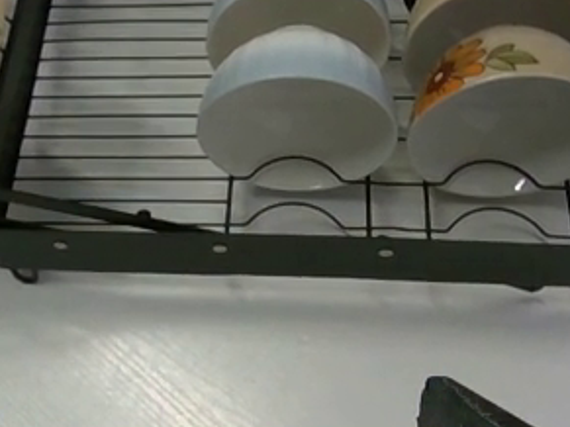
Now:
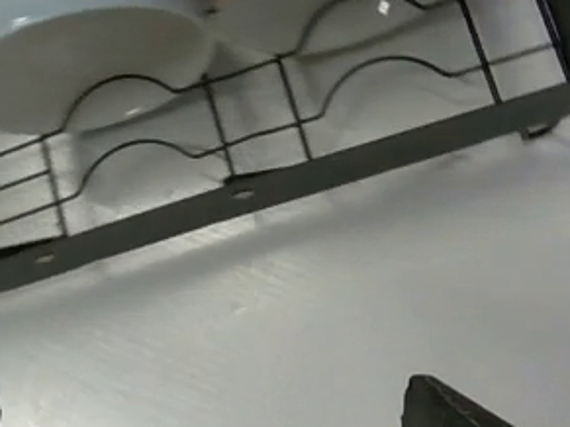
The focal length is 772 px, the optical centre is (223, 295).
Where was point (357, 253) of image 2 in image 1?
[440, 341]
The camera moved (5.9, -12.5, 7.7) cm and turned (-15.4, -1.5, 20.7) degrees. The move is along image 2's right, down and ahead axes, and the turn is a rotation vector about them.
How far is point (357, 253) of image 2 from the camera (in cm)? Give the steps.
Match in image 1: (440, 341)
Lens distortion: small
With the camera's turn undone = (440, 341) rotated by (15.4, 1.5, -20.7) degrees = (434, 47)
Disparity in y = 47 − 253 = -206 px
Pixels from centre = 47 − 295 = -248 px
Depth = (focal length × move down − pixels from centre × move ahead) / disparity = (772 × (-12.5) − (-248) × 7.7) / (-206) = (-9650 − (-1909.6)) / (-206) = -7740.4 / (-206) = 37.6 cm
